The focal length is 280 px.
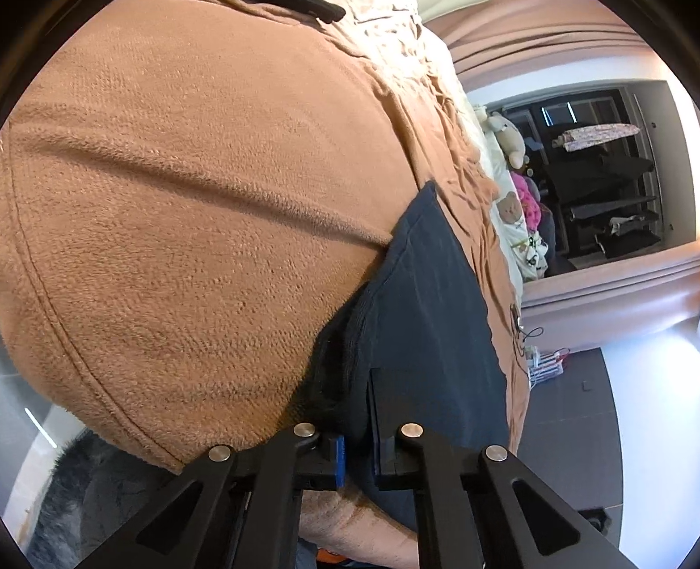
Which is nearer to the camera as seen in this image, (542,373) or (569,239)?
(542,373)

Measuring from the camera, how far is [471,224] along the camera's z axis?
60.1cm

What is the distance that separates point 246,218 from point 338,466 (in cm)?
9.2

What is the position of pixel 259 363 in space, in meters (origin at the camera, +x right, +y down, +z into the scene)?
(-0.032, 0.028, 0.092)

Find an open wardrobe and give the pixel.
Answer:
[603, 172]

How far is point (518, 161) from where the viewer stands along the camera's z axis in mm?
1318

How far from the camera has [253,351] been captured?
9.0cm

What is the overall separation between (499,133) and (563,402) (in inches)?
73.10

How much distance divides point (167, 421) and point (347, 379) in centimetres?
6.7

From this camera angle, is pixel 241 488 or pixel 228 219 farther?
pixel 228 219

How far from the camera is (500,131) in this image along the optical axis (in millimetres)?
1266

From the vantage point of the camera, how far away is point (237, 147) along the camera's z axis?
101 millimetres

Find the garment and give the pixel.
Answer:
(423, 307)

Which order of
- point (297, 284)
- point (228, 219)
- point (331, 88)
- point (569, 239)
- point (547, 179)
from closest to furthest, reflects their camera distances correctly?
point (228, 219) → point (297, 284) → point (331, 88) → point (547, 179) → point (569, 239)

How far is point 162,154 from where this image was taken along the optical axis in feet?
0.232

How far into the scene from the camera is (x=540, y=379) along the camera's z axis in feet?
5.401

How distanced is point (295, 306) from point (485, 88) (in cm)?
176.1

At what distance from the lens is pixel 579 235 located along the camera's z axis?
1.950m

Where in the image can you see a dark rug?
(85,486)

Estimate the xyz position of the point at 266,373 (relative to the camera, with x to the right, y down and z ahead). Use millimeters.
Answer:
(-30, 32, 93)
